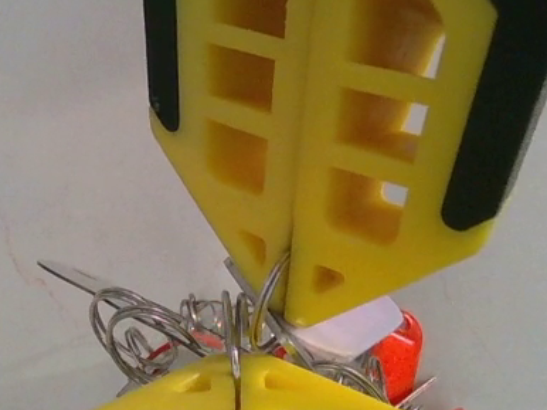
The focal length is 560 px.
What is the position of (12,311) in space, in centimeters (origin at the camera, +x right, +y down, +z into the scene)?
(-13.9, 5.7, 28.9)

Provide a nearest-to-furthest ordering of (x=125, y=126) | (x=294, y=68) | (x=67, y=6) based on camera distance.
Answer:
(x=294, y=68), (x=125, y=126), (x=67, y=6)

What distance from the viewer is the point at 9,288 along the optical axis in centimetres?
29.3

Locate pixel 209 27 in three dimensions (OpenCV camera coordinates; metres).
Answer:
(-0.009, -0.024, 0.073)

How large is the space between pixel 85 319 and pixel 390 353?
0.15 m

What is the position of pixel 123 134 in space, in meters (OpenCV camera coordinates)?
(-0.085, -0.040, 0.309)

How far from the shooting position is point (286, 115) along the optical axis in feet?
0.24

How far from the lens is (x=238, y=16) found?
0.07 metres

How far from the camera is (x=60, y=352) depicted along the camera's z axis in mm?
279

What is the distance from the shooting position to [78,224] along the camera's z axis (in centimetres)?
29.8

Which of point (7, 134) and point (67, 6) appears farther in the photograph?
point (67, 6)

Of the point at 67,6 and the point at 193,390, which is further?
the point at 67,6

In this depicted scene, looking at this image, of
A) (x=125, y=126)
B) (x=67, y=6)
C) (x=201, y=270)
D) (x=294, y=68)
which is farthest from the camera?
(x=67, y=6)

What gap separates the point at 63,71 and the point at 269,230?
288 millimetres

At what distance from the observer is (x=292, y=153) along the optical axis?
7.6 centimetres

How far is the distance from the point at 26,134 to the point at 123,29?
0.285ft

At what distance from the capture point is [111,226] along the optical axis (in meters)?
0.29

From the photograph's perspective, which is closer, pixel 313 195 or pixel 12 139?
pixel 313 195

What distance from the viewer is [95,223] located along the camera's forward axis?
0.30 meters

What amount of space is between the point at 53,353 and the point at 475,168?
0.27 meters

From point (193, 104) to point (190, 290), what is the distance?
20.9cm

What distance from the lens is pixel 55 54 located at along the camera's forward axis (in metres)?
0.33
